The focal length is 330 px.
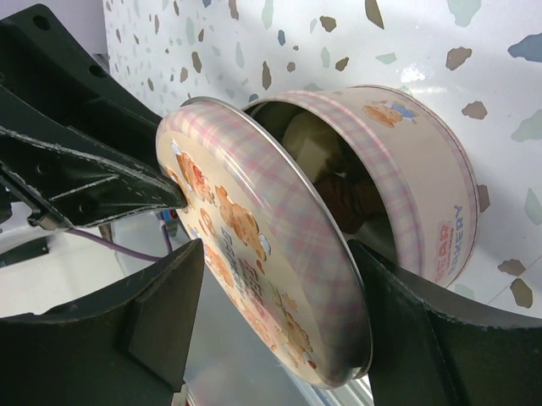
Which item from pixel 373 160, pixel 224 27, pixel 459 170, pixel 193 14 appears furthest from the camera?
pixel 193 14

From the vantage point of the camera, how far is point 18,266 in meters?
2.583

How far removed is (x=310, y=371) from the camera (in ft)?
0.415

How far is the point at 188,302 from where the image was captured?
123 millimetres

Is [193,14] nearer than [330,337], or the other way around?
[330,337]

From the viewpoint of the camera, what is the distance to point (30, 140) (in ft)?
0.492

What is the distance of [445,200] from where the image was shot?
13.2cm

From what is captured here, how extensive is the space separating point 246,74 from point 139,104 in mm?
108

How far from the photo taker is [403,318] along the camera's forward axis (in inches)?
3.29

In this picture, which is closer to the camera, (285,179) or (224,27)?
(285,179)

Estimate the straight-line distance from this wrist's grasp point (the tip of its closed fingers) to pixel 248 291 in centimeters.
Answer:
2.3

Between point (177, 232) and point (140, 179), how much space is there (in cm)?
35.3

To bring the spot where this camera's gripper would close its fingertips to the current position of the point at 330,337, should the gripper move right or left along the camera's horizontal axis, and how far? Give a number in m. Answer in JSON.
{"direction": "right", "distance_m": 0.018}

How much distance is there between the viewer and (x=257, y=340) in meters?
0.373

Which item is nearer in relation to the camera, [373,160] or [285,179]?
[285,179]

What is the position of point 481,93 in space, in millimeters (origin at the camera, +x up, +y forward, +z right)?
(49, 140, 87)

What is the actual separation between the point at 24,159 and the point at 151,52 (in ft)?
0.923

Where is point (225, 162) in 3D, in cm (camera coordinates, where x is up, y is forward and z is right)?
(1.4, 10.2, -1.6)

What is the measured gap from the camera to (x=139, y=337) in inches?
3.16

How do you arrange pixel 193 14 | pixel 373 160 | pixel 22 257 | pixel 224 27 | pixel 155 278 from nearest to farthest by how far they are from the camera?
pixel 155 278, pixel 373 160, pixel 224 27, pixel 193 14, pixel 22 257

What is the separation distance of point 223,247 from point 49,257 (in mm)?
3158

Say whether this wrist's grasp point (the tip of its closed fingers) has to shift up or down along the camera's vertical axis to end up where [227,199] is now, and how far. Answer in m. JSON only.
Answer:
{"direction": "up", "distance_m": 0.021}

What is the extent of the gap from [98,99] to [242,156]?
12.4 cm

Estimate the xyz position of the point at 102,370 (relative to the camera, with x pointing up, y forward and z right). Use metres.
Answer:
(-0.032, 0.064, -0.034)

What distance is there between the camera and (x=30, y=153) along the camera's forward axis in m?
0.168

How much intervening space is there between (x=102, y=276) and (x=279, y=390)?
283.7 centimetres

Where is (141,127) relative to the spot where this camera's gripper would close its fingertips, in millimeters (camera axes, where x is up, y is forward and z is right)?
(62, 30, -72)
